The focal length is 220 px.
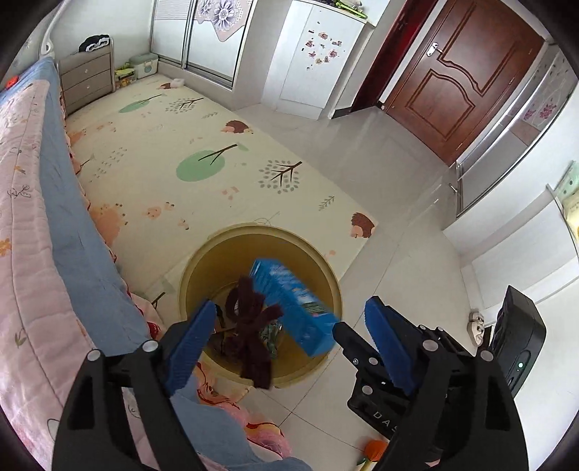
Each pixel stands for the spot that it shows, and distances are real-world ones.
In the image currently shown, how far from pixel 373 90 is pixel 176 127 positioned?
1645 millimetres

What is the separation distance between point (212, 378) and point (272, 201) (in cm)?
61.6

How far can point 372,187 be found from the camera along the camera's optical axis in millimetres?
1054

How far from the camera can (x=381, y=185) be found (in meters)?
1.093

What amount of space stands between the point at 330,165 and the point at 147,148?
2.827 ft

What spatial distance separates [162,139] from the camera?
0.797 meters

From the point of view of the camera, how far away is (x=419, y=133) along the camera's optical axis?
173.2 cm

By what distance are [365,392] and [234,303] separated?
1.461 ft

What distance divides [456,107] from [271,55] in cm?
168.0

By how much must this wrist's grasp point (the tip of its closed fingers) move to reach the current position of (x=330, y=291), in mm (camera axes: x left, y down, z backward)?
(-74, 56, -273)

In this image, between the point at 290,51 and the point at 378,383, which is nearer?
the point at 378,383

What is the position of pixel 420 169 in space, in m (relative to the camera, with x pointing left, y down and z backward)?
(-0.980, -0.548, -1.411)

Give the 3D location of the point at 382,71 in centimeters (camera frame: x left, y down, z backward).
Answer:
(-77.7, -144.6, -134.8)

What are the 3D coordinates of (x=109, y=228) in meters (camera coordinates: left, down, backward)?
(0.588, -0.046, -0.545)

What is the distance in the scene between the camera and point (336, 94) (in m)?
1.122

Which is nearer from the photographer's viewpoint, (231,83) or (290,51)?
(290,51)

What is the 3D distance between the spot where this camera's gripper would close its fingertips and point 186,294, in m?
0.256

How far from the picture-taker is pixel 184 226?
2.109 ft

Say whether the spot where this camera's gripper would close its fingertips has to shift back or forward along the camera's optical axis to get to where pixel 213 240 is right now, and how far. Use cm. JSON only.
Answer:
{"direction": "forward", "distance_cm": 24.2}

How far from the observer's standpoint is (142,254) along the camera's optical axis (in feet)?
1.814

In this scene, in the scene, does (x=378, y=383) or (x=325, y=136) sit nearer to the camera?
(x=378, y=383)

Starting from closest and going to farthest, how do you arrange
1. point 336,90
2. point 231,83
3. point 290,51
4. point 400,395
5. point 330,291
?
point 400,395, point 330,291, point 290,51, point 231,83, point 336,90

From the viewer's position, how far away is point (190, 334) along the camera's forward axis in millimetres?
83

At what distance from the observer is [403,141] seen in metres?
1.571

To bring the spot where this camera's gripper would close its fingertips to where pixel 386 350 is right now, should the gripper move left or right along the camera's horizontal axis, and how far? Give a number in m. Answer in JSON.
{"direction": "right", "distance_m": 0.041}

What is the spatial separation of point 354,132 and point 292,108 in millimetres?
453

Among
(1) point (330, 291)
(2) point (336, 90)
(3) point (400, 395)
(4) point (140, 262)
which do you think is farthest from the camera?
(2) point (336, 90)
